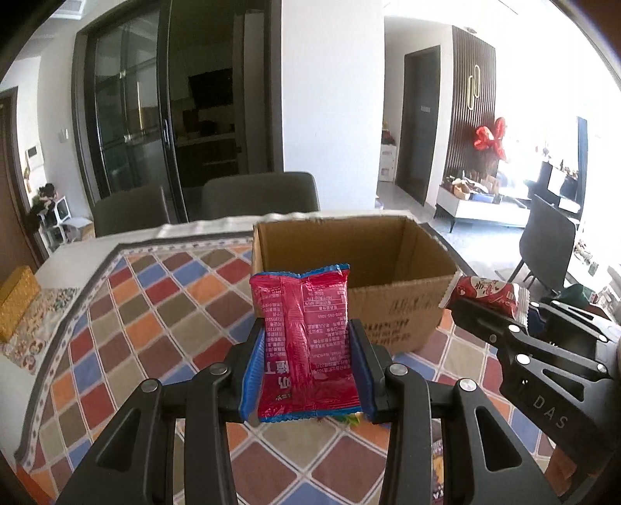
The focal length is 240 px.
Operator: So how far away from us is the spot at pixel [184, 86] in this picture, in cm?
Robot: 230.6 centimetres.
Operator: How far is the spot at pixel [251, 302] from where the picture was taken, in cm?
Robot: 40.4 centimetres.
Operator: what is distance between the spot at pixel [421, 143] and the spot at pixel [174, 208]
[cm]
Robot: 305.1 centimetres.
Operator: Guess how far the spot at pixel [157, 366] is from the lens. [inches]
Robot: 11.2 inches.
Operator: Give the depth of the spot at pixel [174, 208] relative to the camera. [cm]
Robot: 146.0 centimetres.
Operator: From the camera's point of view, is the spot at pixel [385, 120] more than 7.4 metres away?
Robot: No.
